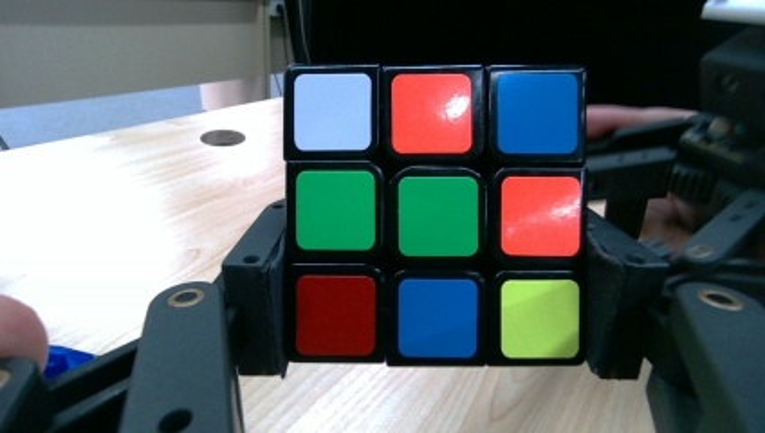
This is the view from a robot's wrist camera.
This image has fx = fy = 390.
teleop here, will the clamped puzzle cube at (433, 150) fit between the pads at 10 cm open? Yes or no?
Answer:
yes
Of the dark round grommet at (221, 138) and the clamped puzzle cube at (433, 150), which lies nearer to the camera?
Answer:
the clamped puzzle cube
